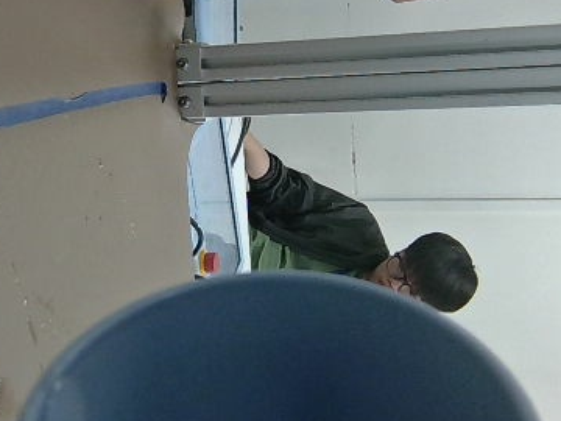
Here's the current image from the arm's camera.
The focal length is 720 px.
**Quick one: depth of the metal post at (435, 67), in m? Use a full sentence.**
By my estimate, the metal post at (435, 67) is 0.569 m from the camera.

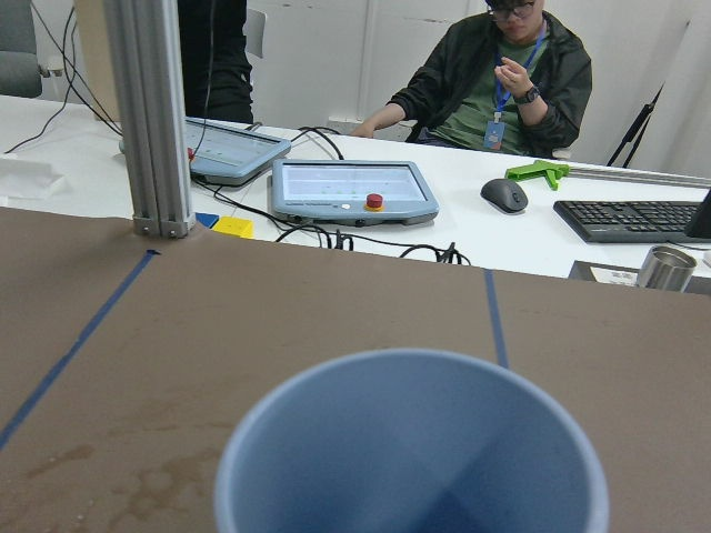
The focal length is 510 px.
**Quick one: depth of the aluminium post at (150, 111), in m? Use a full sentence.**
By my estimate, the aluminium post at (150, 111) is 0.538 m from the camera.

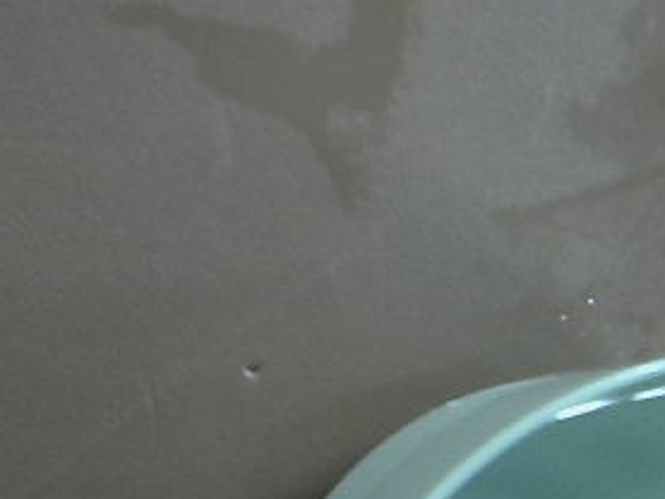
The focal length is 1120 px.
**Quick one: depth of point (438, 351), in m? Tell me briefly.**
By my estimate, point (438, 351) is 0.185 m from the camera.

